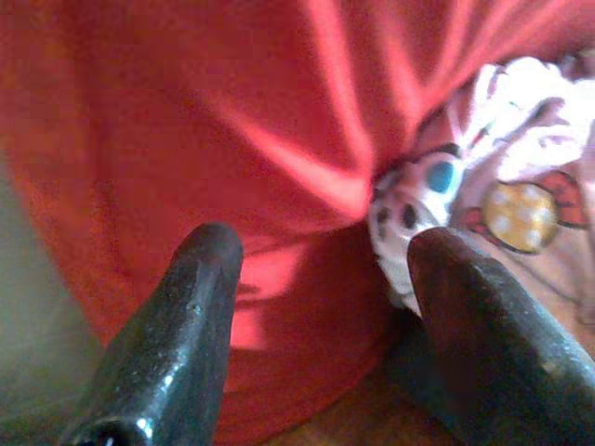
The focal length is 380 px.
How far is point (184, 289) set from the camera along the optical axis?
0.221 ft

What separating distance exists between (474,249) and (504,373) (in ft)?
0.099

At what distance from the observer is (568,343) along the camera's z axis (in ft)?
0.193

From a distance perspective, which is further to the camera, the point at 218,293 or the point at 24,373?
the point at 24,373

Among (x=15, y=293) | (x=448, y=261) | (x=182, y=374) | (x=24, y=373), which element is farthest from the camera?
(x=24, y=373)

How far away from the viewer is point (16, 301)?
325 millimetres

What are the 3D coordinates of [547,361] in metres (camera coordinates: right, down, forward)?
(0.039, 0.021, 0.056)

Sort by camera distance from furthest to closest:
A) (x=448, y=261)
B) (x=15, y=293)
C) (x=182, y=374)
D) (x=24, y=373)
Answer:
(x=24, y=373), (x=15, y=293), (x=448, y=261), (x=182, y=374)

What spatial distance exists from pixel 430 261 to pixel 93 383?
0.246ft

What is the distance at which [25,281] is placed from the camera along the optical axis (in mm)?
313

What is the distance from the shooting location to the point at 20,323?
34.7cm

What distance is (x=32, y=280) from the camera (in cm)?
31.6

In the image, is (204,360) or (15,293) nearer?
(204,360)

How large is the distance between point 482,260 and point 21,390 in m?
0.512

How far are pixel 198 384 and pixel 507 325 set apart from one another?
0.173 feet

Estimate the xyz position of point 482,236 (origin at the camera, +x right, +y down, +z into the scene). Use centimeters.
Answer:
(17.0, 1.2, 33.6)

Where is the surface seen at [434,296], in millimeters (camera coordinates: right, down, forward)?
(33, 18, 89)

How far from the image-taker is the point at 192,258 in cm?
7.7

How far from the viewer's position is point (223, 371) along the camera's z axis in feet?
0.257

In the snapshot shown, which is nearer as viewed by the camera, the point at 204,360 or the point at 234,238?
the point at 204,360

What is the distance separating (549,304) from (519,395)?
1.075 feet

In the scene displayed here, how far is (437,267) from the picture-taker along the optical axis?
8.8 cm

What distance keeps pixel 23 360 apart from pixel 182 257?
16.60 inches
